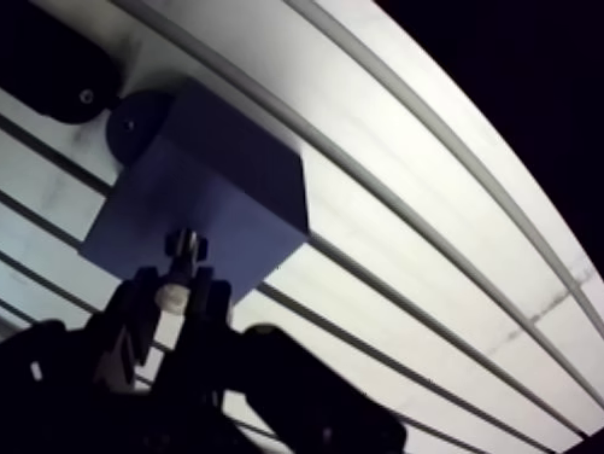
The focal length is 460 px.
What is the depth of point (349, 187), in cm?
25.7
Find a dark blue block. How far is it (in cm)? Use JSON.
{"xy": [211, 181], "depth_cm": 17.5}
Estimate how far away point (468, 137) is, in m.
0.234
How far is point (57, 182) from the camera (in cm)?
25.8
